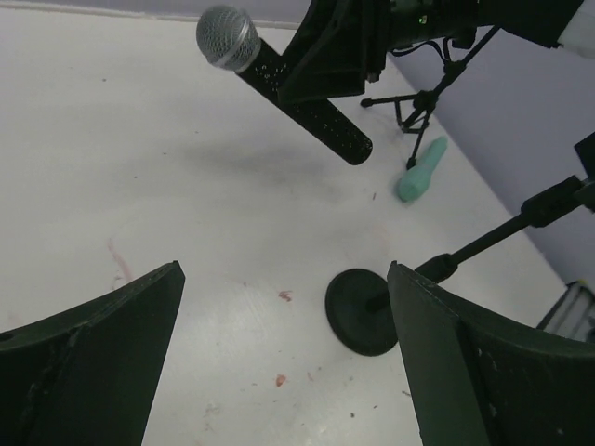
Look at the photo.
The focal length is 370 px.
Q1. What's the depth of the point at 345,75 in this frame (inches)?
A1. Approximately 13.1 in.

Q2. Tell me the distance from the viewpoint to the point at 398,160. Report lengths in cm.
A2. Looks like 66.0 cm.

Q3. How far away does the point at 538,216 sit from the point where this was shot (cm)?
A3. It's 26.5 cm away.

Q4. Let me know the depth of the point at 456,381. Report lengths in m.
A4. 0.086 m from the camera.

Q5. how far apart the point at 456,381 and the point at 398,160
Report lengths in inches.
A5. Somewhere around 24.1 in.

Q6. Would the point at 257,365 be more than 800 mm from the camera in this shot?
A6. no

